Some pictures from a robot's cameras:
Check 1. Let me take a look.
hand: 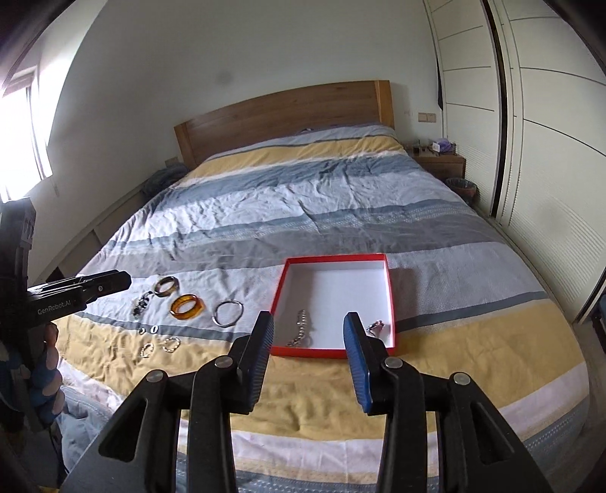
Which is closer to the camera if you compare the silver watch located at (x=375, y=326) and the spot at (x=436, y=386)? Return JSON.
{"estimate": "spot at (x=436, y=386)"}
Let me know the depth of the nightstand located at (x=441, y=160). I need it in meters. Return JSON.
{"estimate_m": 1.41}
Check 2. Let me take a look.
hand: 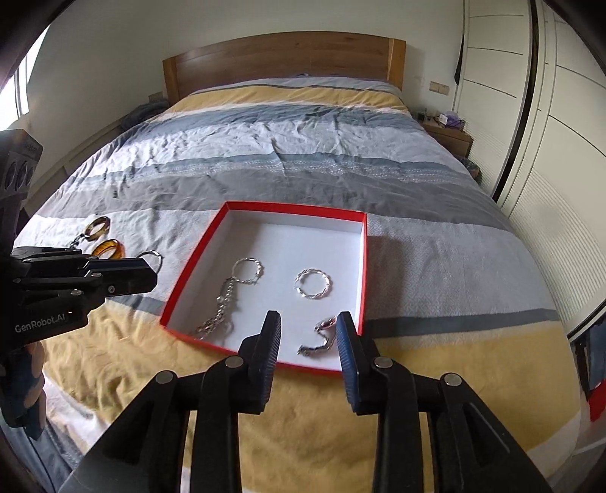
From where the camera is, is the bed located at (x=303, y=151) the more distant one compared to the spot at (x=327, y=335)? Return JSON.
{"estimate": true}
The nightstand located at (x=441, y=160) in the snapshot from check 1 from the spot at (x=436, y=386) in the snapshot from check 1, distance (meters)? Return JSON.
{"estimate_m": 1.81}
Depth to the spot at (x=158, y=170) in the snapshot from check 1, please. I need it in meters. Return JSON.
{"estimate_m": 1.85}
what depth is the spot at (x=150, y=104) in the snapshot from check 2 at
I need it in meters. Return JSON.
{"estimate_m": 1.33}
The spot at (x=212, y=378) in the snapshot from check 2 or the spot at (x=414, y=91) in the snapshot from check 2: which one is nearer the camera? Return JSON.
{"estimate": "spot at (x=212, y=378) in the snapshot from check 2"}
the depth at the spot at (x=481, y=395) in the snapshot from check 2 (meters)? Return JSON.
{"estimate_m": 0.17}
